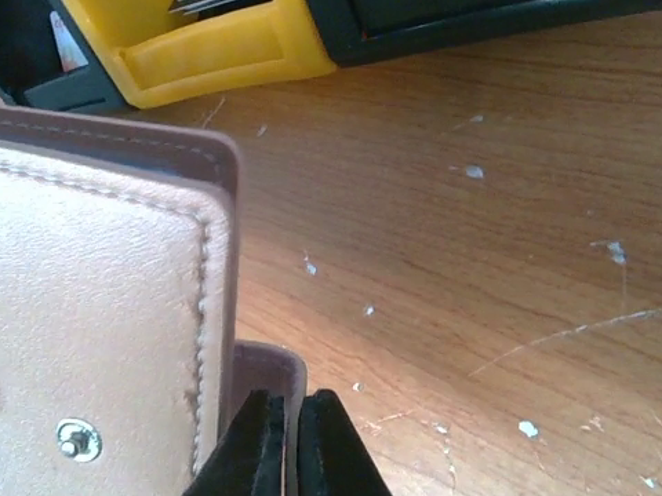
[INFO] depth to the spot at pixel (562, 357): 0.16 metres
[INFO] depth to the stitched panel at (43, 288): 0.08 metres
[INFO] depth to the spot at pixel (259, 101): 0.25 metres
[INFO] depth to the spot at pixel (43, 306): 0.08 metres
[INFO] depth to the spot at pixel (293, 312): 0.22 metres
